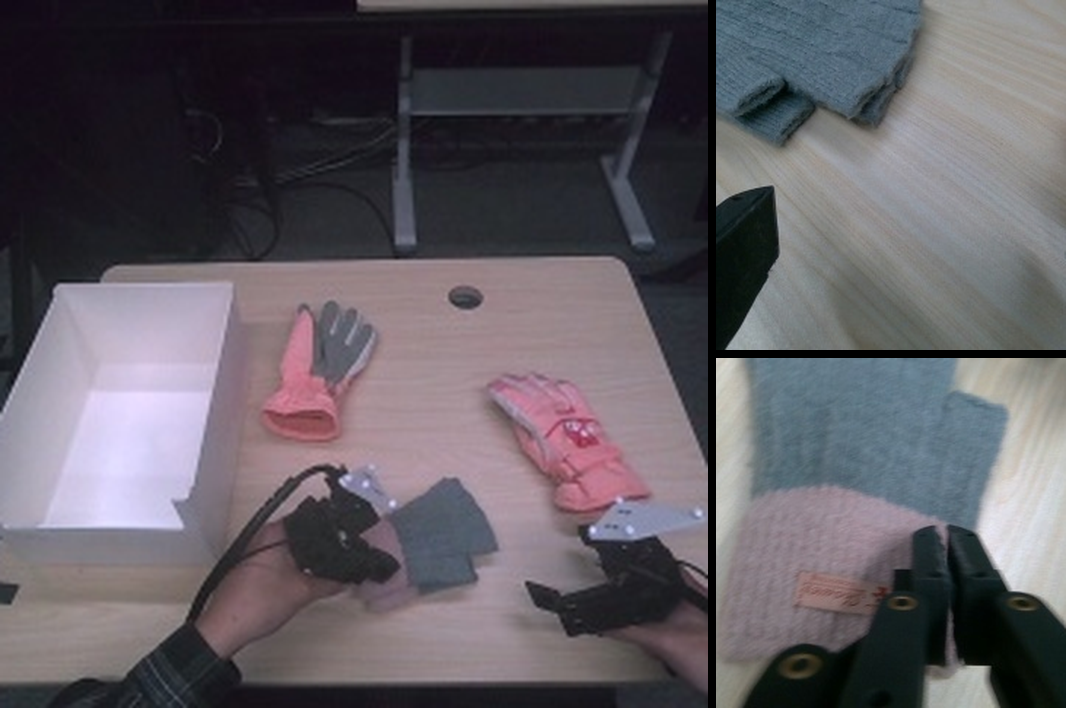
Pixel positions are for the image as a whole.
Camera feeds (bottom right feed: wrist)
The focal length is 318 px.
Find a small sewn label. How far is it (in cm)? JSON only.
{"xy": [830, 593], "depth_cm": 10.9}
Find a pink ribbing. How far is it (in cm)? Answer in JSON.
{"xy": [839, 570], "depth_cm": 11.3}
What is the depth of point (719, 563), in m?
0.123
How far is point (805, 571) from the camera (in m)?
0.109
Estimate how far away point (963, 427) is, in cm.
16.1
